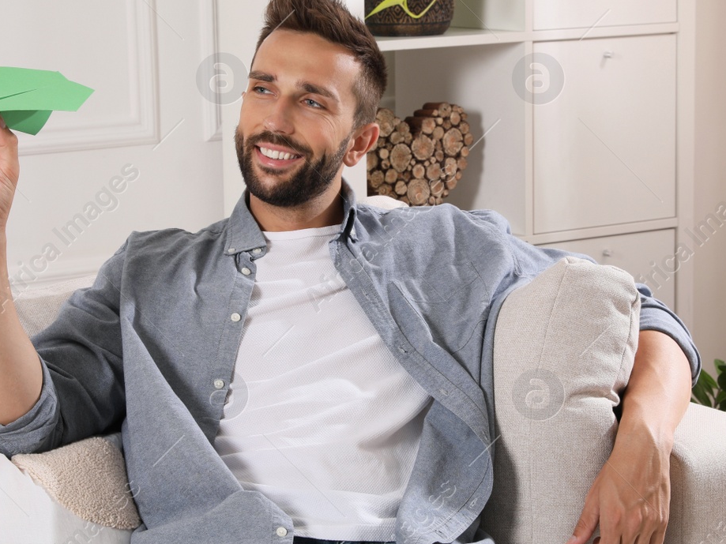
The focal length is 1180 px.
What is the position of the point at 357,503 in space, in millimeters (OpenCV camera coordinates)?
(-7, 311, 1598)

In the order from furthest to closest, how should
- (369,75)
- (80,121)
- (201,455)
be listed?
(80,121), (369,75), (201,455)

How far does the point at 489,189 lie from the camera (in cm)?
271

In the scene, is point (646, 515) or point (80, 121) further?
point (80, 121)

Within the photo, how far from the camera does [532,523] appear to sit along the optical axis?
1666mm

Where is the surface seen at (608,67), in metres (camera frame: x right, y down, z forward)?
(0.55, -0.46, 2.64)

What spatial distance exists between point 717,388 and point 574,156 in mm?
641

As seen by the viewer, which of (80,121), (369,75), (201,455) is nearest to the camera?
(201,455)

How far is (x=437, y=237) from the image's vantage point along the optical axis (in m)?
1.88

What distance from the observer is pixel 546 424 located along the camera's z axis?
5.40ft

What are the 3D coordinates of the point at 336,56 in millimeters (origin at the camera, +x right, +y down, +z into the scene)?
(-42, -336, 1834)

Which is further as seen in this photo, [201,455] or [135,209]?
[135,209]

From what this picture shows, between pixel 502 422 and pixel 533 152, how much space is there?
1037 millimetres

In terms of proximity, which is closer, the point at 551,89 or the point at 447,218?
the point at 447,218

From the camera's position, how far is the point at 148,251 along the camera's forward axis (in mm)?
1776

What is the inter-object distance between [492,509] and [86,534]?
1.88 ft

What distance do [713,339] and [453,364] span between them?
5.45 feet

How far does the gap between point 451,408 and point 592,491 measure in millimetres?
224

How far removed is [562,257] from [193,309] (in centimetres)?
60

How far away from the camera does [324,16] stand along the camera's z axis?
1.83 m

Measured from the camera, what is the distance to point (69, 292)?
191 cm

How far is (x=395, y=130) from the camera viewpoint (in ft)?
8.43

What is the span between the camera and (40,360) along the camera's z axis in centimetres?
152
